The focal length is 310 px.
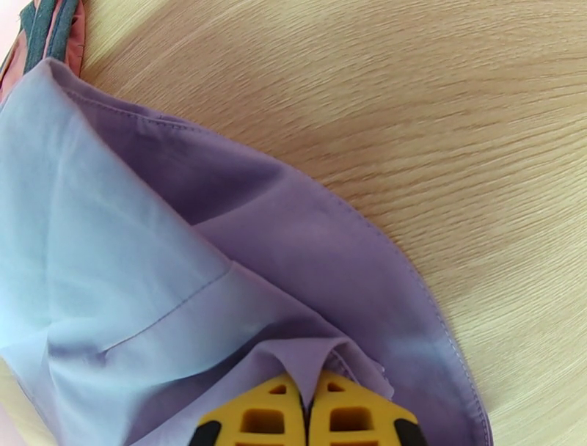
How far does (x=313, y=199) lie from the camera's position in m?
0.106

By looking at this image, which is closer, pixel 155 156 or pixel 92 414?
pixel 155 156

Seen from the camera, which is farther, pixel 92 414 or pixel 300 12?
pixel 92 414

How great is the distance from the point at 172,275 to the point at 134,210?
0.105 ft

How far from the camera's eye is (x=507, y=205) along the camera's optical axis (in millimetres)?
93

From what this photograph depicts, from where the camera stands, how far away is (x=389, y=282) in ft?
0.342

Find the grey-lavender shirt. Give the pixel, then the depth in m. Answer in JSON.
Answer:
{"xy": [147, 257], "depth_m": 0.119}

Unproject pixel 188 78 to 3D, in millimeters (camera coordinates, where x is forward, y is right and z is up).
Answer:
(112, -48, 64)

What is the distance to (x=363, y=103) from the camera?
0.100 metres

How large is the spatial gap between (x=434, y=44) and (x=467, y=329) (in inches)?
4.29

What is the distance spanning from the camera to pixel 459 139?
0.095 meters

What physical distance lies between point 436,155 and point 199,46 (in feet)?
0.348

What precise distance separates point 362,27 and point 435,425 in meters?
0.168

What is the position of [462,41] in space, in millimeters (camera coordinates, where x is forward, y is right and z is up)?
(89, 62, 73)

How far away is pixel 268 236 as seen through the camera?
0.109 metres

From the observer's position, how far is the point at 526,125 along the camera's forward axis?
88 millimetres

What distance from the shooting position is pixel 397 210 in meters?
0.102

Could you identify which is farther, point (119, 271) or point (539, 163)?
point (119, 271)
